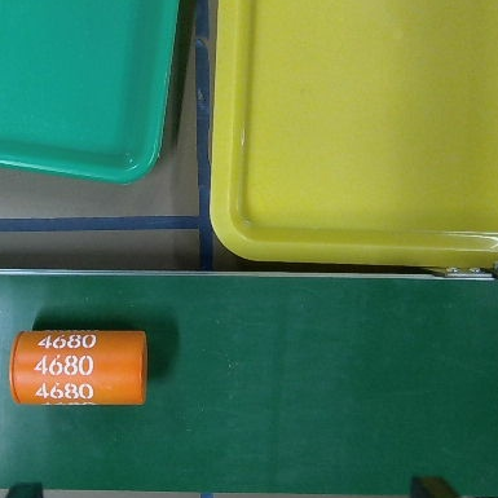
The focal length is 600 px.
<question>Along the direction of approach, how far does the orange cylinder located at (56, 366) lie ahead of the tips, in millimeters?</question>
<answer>Around 203 mm</answer>
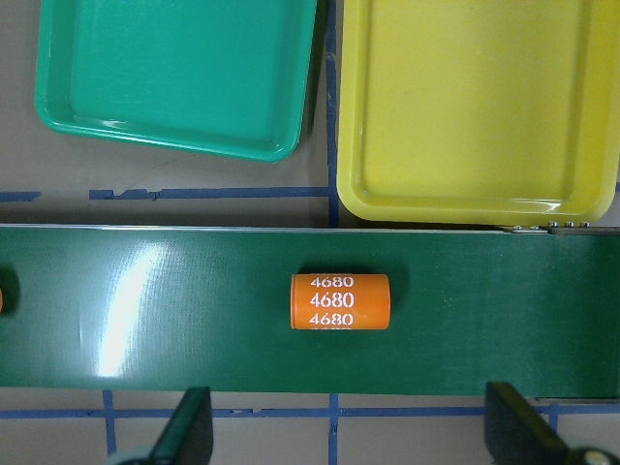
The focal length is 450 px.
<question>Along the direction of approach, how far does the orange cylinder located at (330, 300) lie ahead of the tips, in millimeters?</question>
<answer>Around 205 mm</answer>
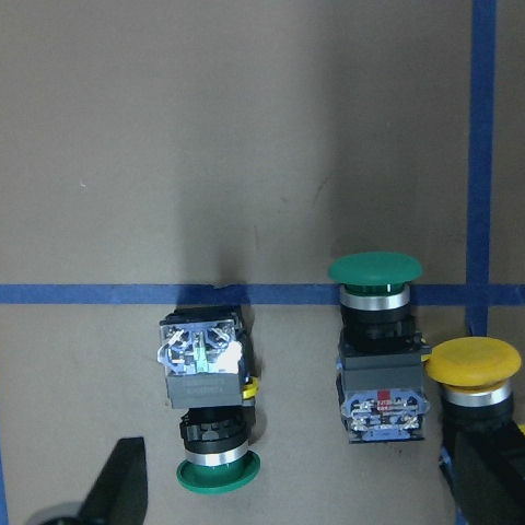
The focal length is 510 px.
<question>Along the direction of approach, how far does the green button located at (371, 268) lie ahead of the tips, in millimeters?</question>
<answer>Around 52 mm</answer>
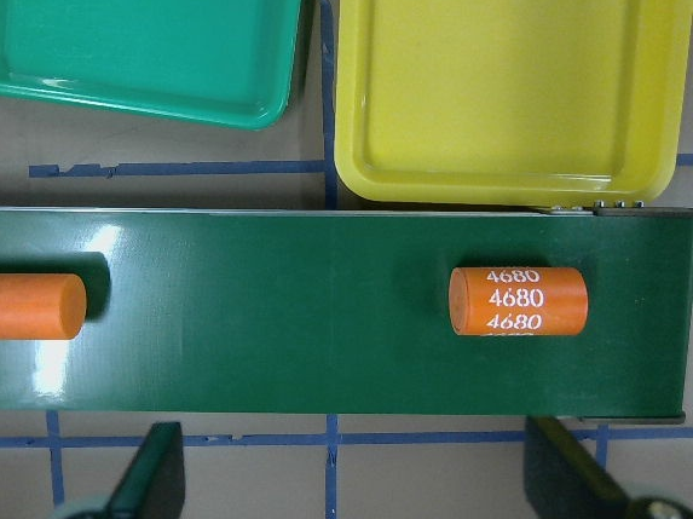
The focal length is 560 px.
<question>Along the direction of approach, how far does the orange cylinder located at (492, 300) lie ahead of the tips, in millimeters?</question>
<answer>Around 213 mm</answer>
